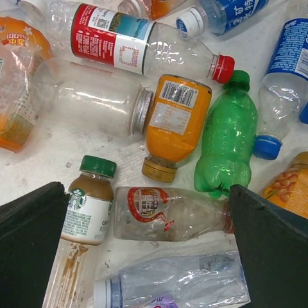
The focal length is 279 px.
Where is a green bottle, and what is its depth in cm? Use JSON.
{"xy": [226, 137], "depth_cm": 30.2}
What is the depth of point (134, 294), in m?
0.300
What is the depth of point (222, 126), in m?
0.307
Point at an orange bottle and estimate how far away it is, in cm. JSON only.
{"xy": [175, 122], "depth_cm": 29.5}
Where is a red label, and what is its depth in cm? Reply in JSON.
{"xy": [136, 204], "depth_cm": 28.3}
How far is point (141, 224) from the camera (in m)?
0.285
